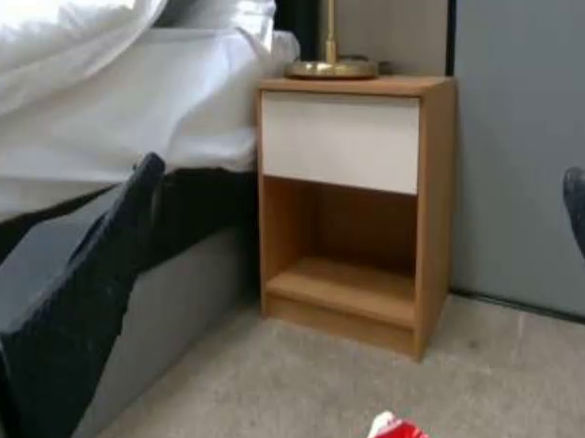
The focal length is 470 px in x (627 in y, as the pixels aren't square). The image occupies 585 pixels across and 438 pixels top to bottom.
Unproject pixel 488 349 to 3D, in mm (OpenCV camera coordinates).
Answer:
(424, 212, 990)

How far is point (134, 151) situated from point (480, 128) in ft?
2.565

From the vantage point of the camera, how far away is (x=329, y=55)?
106.4 cm

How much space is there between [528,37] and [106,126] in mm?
883

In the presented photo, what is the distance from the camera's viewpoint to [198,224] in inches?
40.20

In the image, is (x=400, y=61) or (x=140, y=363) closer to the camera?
(x=140, y=363)

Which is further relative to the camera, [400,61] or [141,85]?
[400,61]

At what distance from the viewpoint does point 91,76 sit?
0.734 metres

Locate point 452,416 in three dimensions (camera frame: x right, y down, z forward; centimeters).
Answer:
(27.9, 25.8, 80.8)

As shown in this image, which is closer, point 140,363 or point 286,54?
point 140,363

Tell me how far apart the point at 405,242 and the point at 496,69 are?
39.1 cm

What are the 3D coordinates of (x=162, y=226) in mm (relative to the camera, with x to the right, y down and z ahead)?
(-249, 10, 928)

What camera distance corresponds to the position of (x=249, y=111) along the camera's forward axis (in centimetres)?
105.0

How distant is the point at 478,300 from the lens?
3.881ft

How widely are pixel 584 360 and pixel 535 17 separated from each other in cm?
56.5

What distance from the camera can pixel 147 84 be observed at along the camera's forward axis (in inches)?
32.45

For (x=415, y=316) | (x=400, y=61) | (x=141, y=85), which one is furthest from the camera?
(x=400, y=61)

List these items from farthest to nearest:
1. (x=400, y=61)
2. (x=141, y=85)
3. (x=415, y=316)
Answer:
(x=400, y=61), (x=415, y=316), (x=141, y=85)

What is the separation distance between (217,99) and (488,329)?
2.365ft

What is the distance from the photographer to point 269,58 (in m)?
1.080

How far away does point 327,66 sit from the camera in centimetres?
100.2

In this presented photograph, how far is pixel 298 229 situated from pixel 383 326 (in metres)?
0.322

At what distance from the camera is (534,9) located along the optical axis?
98.6cm
